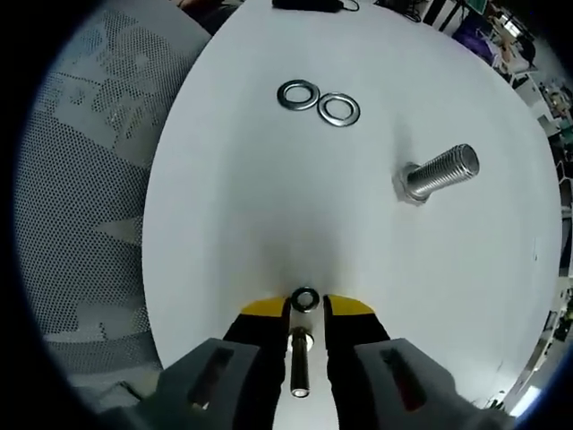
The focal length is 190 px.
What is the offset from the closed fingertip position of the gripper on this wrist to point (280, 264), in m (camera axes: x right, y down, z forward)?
(-0.024, -0.020, -0.003)

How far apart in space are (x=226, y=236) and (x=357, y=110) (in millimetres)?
144

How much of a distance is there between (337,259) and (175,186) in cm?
13.9

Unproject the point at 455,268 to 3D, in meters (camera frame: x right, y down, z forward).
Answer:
(0.142, 0.050, 0.123)

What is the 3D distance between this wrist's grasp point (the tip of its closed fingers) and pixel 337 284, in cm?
1.7

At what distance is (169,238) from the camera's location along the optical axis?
127 mm

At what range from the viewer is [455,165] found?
0.070 metres

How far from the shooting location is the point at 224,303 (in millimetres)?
122

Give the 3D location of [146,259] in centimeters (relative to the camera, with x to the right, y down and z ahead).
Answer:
(-13.7, 4.2, 12.5)

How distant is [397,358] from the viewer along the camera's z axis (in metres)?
0.046

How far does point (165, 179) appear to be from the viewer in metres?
0.132

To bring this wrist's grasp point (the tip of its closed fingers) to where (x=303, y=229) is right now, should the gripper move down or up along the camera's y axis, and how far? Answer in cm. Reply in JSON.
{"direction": "up", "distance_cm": 4.4}

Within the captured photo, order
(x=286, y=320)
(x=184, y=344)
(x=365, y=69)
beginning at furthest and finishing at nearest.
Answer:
(x=365, y=69) → (x=184, y=344) → (x=286, y=320)

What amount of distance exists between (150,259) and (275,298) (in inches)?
4.76

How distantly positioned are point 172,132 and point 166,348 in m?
0.214

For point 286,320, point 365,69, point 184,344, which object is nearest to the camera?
point 286,320

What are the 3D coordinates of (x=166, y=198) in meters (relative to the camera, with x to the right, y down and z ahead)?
(-0.111, -0.012, 0.130)

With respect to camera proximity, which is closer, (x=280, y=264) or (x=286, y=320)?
(x=286, y=320)

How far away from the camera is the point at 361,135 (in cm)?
13.4

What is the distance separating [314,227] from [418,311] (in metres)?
0.116

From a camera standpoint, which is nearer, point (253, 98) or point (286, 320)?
point (286, 320)

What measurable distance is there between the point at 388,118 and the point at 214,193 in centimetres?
15.5

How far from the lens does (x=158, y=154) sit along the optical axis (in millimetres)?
135

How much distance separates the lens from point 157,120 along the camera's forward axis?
0.150 m

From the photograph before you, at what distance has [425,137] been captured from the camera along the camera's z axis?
0.443 ft

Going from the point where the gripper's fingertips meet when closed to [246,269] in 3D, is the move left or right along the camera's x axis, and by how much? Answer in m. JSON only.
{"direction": "left", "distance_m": 0.048}
